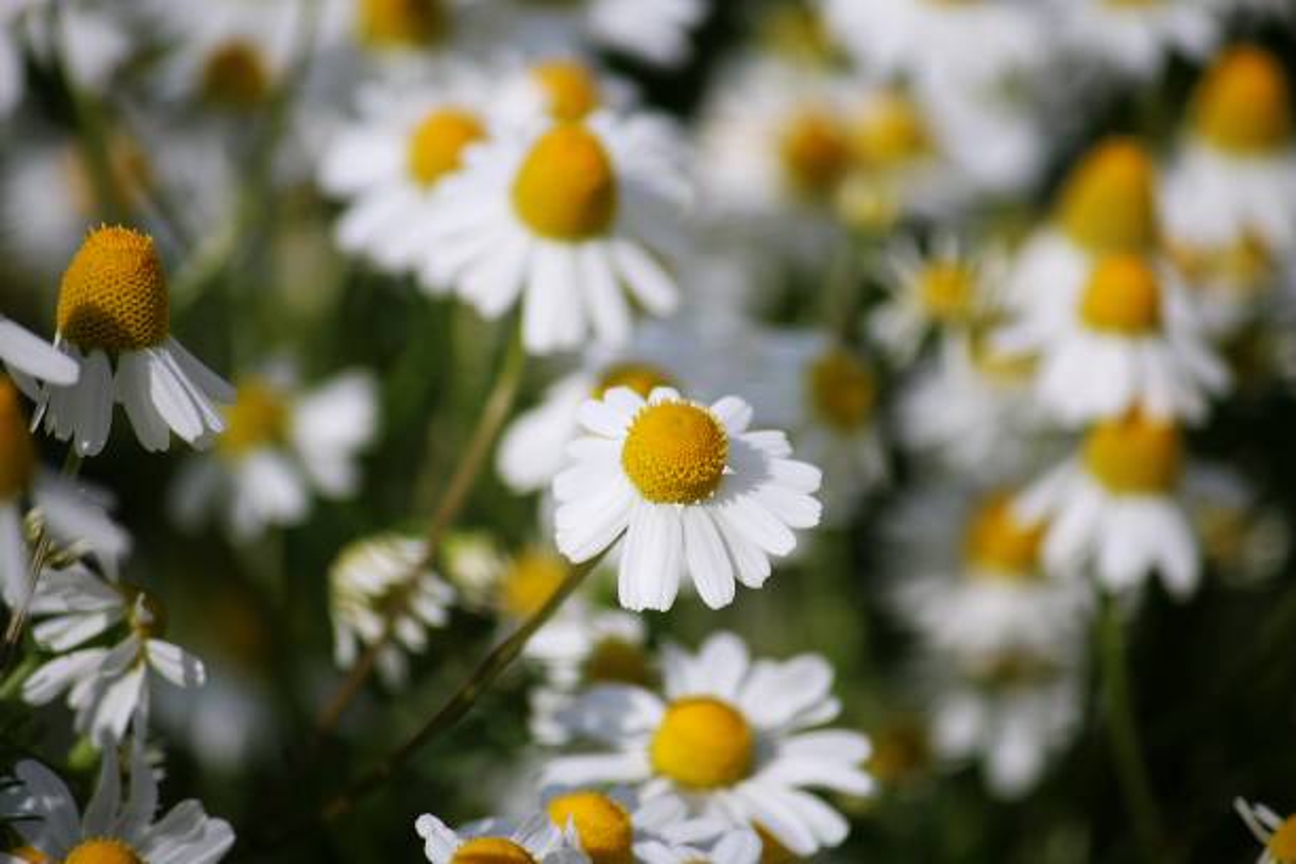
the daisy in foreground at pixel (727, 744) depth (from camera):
19.9 centimeters
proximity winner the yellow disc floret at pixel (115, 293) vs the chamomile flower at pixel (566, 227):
the yellow disc floret
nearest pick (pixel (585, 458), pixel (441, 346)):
pixel (585, 458)
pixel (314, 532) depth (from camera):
29.1 centimeters
